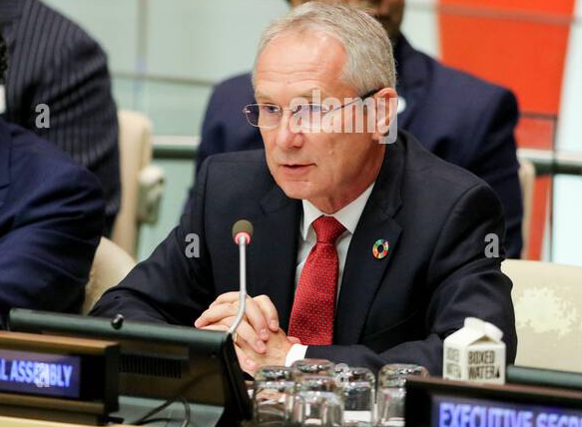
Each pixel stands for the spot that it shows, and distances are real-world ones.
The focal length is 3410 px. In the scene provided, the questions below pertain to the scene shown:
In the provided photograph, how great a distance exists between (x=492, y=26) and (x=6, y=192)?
4.25 m

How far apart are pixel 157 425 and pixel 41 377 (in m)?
0.18

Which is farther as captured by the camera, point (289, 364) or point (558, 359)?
point (558, 359)

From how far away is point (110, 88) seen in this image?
7234 millimetres

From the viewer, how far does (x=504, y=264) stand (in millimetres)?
5587

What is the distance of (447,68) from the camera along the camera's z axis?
7.25 meters

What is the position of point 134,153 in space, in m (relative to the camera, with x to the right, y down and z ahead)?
(-0.34, -0.13, 7.51)

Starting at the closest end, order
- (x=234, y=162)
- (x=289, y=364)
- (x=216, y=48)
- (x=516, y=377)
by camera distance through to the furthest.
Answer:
(x=516, y=377)
(x=289, y=364)
(x=234, y=162)
(x=216, y=48)

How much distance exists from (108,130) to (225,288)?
2.05 metres

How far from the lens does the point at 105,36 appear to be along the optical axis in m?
10.4

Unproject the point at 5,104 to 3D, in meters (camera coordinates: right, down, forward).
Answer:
(-0.59, -0.23, 7.09)

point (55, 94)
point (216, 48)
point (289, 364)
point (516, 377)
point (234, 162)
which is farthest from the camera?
point (216, 48)

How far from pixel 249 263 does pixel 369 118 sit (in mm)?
333

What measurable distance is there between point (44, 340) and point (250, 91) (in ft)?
10.8

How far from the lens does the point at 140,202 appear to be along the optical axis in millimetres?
7589

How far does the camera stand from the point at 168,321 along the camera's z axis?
5170mm

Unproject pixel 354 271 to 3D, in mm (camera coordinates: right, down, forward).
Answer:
(95, 87, 5067)

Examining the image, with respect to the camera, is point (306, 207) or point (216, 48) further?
point (216, 48)

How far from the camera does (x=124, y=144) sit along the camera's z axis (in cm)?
752

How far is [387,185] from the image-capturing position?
5.17 metres

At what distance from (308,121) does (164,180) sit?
3594 millimetres

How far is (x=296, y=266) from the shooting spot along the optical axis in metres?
5.17

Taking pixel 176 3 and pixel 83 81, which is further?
pixel 176 3
